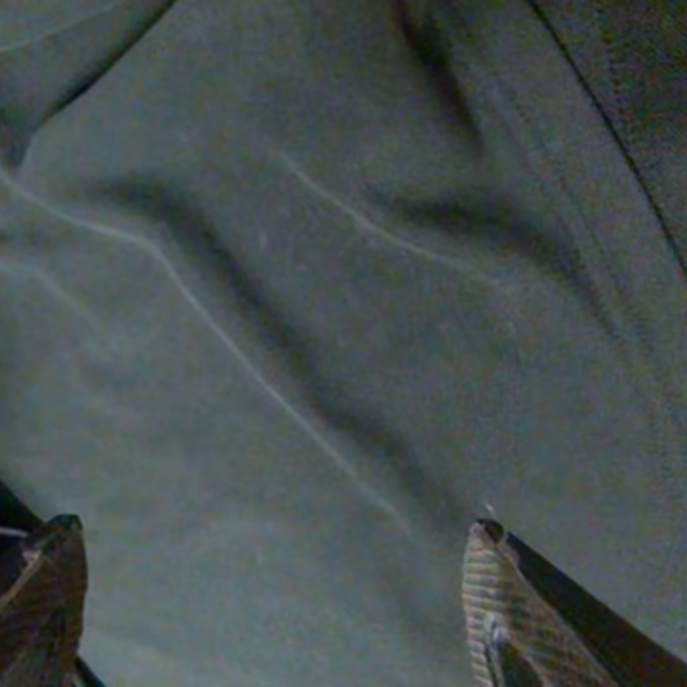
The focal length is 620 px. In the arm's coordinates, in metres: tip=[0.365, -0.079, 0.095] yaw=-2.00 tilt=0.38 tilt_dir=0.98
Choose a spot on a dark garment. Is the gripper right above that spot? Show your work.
Dark garment: pixel (264, 268)
Where the gripper would land: (410, 338)
Error right in the image ≈ -0.048 m
Error up in the image ≈ 0.016 m
Image right, in the arm's axes = (cos(yaw), sin(yaw)) = (cos(-2.00), sin(-2.00)) = (-0.416, -0.909)
Image up, in the arm's axes = (-sin(yaw), cos(yaw)) = (0.909, -0.416)
Move = error right · image right + error up · image up = -0.048 · (-0.416, -0.909) + 0.016 · (0.909, -0.416) = (0.035, 0.037) m
Goal = tip + move = (0.365, -0.079) + (0.035, 0.037) = (0.400, -0.042) m
Length of the move = √(0.035² + 0.037²) = 0.051 m
Lined up (within 0.02 m)? 0.051 ≥ 0.02, so no
